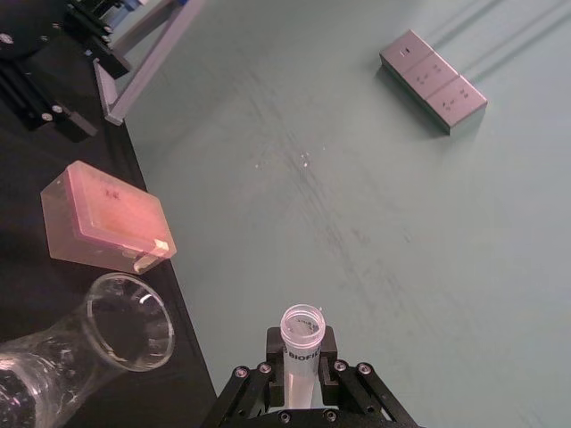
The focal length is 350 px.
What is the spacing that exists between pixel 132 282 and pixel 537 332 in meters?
0.671

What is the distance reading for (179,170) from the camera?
1.001 m

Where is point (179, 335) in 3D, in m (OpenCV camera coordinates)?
(-0.123, 0.142, 0.411)

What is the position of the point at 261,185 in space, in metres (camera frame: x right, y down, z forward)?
(-0.056, -0.072, 0.879)

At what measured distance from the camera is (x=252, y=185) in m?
0.891

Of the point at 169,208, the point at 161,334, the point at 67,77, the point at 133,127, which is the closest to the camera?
the point at 161,334

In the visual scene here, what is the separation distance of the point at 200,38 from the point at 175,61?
0.358ft

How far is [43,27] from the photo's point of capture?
0.223 m

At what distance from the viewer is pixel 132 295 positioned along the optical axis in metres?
0.166

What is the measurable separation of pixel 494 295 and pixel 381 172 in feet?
1.062

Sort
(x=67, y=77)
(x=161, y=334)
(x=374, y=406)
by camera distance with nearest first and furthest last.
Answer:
(x=374, y=406), (x=161, y=334), (x=67, y=77)

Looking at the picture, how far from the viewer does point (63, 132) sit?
9.28 inches

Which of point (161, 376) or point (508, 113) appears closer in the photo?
point (161, 376)

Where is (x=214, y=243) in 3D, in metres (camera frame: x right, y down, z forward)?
(-0.176, 0.074, 0.893)

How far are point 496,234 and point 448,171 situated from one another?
155 millimetres

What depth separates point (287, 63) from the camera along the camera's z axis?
0.952 meters

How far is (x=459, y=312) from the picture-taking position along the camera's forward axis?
63.7 cm

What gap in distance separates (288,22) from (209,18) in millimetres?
307

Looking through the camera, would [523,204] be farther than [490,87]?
No

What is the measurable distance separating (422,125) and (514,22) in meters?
0.289

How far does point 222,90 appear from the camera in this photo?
1.019 m

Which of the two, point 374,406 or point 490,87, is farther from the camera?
point 490,87

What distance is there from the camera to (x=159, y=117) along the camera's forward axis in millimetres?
1103
